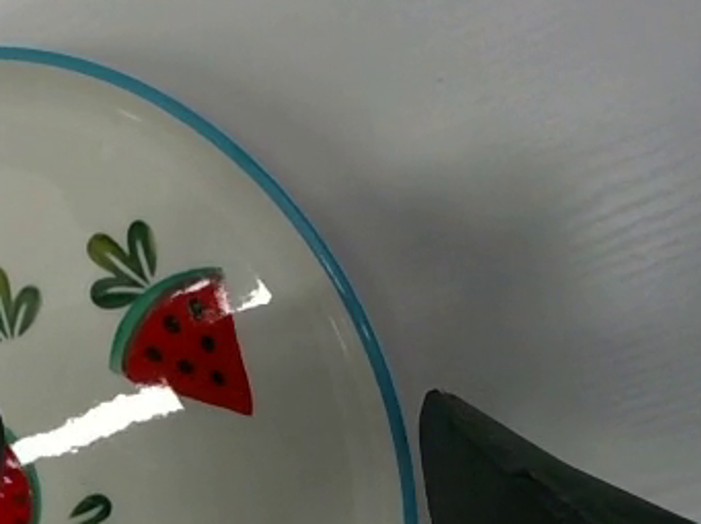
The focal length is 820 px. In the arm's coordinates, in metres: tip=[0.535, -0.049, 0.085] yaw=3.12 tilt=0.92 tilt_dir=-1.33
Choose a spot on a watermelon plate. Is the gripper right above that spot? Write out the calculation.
Watermelon plate: pixel (70, 407)
Spot straight below the gripper: (259, 399)
Error right in the picture: about -0.048 m
Error up in the picture: about -0.003 m
Picture right, in the arm's axes = (cos(yaw), sin(yaw)) = (cos(3.12), sin(3.12)) = (-1.000, 0.022)
Picture up, in the arm's axes = (-sin(yaw), cos(yaw)) = (-0.022, -1.000)
Move = error right * picture right + error up * picture up = -0.048 * (-1.000, 0.022) + (-0.003) * (-0.022, -1.000) = (0.048, 0.002) m
Goal = tip + move = (0.535, -0.049) + (0.048, 0.002) = (0.583, -0.047) m
Distance to move = sqrt(0.048^2 + 0.002^2) = 0.048 m
Lined up (within 0.02 m)? 0.048 >= 0.02, so no
